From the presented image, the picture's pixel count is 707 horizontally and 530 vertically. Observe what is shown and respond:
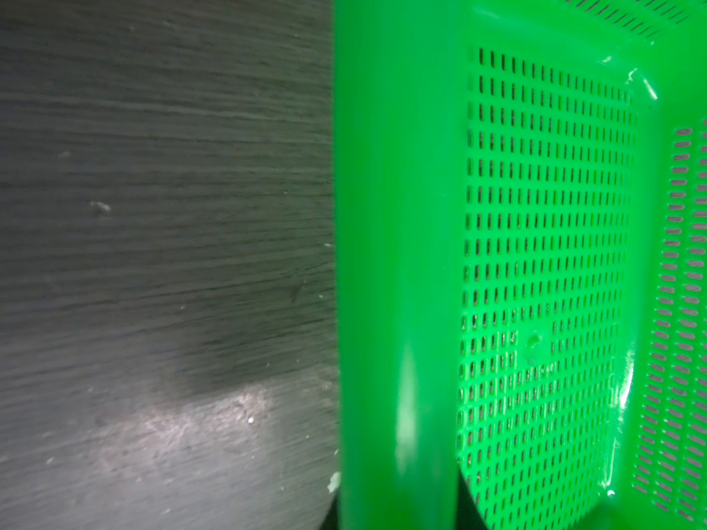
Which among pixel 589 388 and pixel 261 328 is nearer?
pixel 261 328

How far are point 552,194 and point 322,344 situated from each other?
5.55 inches

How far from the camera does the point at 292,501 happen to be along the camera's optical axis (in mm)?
141

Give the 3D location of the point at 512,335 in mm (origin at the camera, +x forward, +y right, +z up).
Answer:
(165, 88, -36)

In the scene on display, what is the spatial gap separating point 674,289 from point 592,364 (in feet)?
0.239

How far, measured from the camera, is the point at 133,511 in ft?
0.395

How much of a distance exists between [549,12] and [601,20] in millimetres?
32

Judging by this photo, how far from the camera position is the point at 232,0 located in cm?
10.6

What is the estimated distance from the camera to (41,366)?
10.6cm

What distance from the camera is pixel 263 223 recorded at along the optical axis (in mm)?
120

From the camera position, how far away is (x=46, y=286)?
0.104m

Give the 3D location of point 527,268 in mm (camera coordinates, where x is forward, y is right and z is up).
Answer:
(161, 95, -2)

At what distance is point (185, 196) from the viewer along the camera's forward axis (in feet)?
0.364

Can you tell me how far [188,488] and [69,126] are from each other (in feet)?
0.378

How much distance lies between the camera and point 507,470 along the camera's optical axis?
0.173 meters

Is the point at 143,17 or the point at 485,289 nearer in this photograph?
the point at 143,17

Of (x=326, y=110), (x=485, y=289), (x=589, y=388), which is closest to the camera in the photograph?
(x=326, y=110)

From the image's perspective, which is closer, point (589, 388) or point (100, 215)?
point (100, 215)

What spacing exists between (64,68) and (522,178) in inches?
6.86

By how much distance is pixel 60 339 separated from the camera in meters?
0.107

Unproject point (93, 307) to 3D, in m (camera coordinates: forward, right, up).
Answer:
(0.108, -0.077, -0.012)

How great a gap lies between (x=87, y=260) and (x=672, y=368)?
1.011 ft

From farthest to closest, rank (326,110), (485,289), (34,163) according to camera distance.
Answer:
(485,289) → (326,110) → (34,163)
